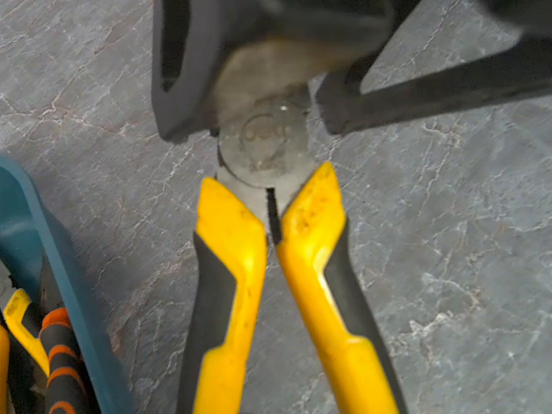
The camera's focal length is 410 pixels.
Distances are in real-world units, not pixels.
### What's the as-the-crow-flies distance from point (315, 403) to point (494, 224)? Use a full sentence.
The segment joining point (315, 403) and point (494, 224) has a length of 0.130 meters.

### distance point (62, 25) and point (250, 290)
Tell me briefly.
Straight-line distance, point (62, 25) to point (250, 290): 0.346 meters.

### What's the distance from my viewpoint to point (250, 290)? Use a full sentence.
Relative to the camera, point (250, 290) sits at a depth of 0.085 meters.

### Where along the depth axis is point (315, 403), counting from the camera? Use a full sentence.
The estimated depth of point (315, 403) from the camera is 0.214 meters.

### how much behind point (494, 224) is point (98, 53)
Use a full sentence.
Depth-wise, point (98, 53) exceeds point (494, 224) by 0.067 meters.

### Point (62, 25) is how far from the camera? Use a full sentence.
The camera is separated from point (62, 25) by 0.330 meters.

### What's the range from the camera to point (349, 372)? Use a full sentence.
The camera is separated from point (349, 372) by 0.085 meters.

### Estimate the camera's range to point (57, 81). Use a full sentence.
The scene depth at point (57, 81) is 0.306 meters.

